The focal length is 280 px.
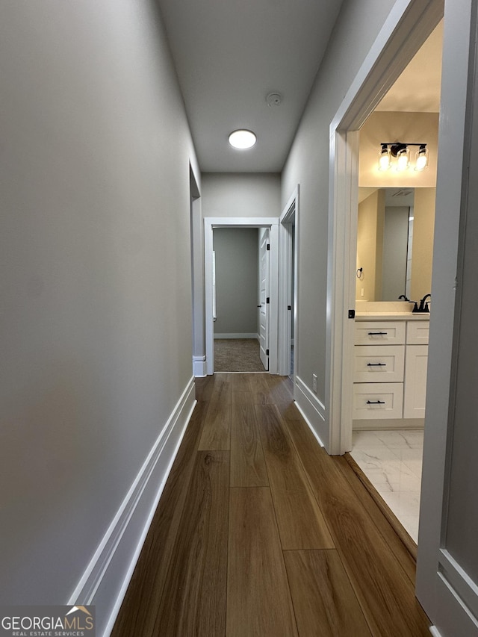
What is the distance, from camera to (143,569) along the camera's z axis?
98 centimetres

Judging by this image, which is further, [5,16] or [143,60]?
[143,60]

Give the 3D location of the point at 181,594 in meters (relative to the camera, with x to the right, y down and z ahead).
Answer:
(-0.18, 0.89, 0.89)

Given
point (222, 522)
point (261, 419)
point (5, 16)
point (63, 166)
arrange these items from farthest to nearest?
point (261, 419) > point (222, 522) > point (63, 166) > point (5, 16)

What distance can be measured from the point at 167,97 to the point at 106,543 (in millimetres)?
2120

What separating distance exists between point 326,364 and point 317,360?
0.22m

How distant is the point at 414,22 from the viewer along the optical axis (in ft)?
3.13

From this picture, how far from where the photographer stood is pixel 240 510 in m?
1.24

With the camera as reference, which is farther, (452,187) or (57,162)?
(452,187)

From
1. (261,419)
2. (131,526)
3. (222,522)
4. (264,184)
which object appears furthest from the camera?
(264,184)

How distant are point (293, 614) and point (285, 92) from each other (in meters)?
2.90

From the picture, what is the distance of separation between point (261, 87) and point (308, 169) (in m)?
0.67

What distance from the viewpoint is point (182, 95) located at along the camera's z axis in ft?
6.87

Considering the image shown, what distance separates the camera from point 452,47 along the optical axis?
0.73 meters

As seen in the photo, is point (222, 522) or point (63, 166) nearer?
point (63, 166)

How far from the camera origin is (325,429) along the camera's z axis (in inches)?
69.2

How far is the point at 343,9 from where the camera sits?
1.45 metres

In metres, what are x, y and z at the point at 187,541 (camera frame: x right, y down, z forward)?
(-0.20, 0.88, 1.09)

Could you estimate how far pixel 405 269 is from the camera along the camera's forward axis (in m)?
2.38

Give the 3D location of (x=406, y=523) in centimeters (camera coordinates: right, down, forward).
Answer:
(72, 88, 118)

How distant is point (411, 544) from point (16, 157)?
66.4 inches

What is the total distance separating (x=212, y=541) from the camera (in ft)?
3.56

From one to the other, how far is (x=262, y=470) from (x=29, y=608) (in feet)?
3.84
